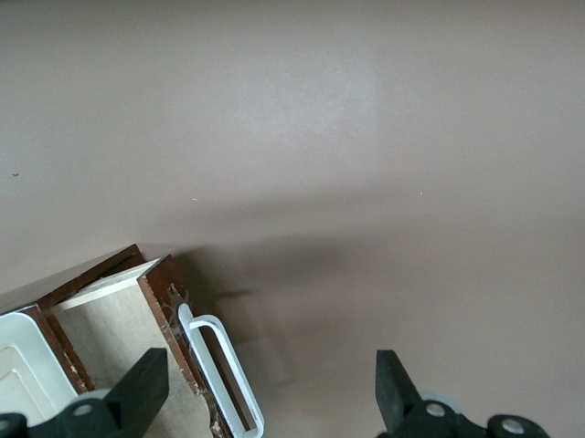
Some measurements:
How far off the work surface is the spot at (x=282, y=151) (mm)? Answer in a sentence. Relative to the work surface, the height of the spot at (x=282, y=151) is 0mm.
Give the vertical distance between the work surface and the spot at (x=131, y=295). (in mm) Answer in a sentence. The spot at (x=131, y=295) is 129mm above the work surface.
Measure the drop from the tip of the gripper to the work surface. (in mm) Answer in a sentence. The tool tip's height over the work surface is 364mm.
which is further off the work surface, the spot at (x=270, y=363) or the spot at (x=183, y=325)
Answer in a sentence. Of the spot at (x=270, y=363) and the spot at (x=183, y=325), the spot at (x=183, y=325) is higher.
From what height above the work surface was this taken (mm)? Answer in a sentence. The camera is 511mm above the work surface.
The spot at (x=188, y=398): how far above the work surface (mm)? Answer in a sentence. Measured up from the work surface, the spot at (x=188, y=398) is at 158mm.
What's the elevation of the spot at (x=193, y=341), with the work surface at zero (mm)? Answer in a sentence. The spot at (x=193, y=341) is 168mm above the work surface.
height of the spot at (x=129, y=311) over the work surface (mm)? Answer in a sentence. The spot at (x=129, y=311) is 130mm above the work surface.
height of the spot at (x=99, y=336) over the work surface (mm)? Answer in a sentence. Relative to the work surface, the height of the spot at (x=99, y=336) is 135mm.
